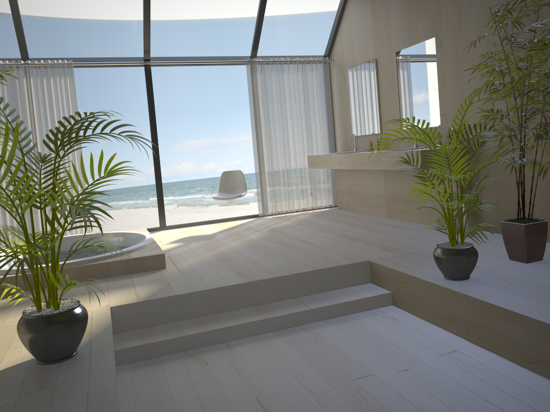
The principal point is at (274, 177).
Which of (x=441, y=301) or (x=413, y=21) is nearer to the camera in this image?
(x=441, y=301)

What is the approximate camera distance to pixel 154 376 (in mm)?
2516

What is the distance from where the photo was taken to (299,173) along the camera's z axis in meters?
6.46

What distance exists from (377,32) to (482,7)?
63.6 inches

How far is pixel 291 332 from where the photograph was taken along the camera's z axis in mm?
2966

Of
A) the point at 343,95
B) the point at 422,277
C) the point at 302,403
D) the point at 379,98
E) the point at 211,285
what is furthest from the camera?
the point at 343,95

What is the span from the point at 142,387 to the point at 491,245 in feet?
8.98

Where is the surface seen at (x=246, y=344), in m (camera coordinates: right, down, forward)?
(-0.17, 1.00, 2.83)

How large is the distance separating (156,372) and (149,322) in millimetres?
476

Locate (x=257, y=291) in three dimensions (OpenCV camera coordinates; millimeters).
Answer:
(-123, 775, 3240)

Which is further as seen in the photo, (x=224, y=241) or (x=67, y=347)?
(x=224, y=241)

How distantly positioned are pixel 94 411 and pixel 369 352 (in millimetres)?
1464

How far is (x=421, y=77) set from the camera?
4.87 m

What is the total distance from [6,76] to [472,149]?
485 cm

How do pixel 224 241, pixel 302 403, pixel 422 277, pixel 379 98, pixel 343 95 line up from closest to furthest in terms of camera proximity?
pixel 302 403, pixel 422 277, pixel 224 241, pixel 379 98, pixel 343 95

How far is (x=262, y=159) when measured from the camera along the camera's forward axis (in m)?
6.27

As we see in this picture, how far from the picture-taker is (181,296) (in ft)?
10.1

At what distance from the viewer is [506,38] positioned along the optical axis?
2.99 m

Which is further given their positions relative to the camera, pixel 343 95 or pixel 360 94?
pixel 343 95

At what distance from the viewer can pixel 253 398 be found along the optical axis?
7.22 feet

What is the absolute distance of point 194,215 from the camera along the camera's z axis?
53.5ft

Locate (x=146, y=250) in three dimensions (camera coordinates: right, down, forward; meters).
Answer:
(-1.08, 0.62, 4.00)

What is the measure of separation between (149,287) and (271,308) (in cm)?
87
